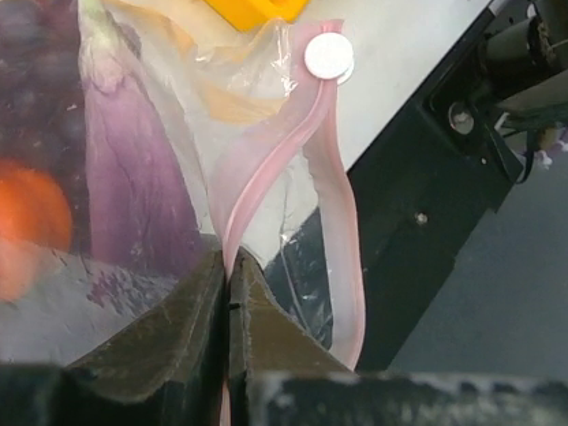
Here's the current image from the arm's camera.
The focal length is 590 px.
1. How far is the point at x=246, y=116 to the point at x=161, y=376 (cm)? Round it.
I'd say 12 centimeters.
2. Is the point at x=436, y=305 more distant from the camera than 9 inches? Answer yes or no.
yes
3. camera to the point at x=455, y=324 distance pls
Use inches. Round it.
Approximately 21 inches.
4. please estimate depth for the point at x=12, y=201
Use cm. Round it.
Roughly 20 centimeters.
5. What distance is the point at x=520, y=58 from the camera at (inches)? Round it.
Approximately 21 inches.
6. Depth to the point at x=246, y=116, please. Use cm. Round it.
Depth: 19 centimeters.
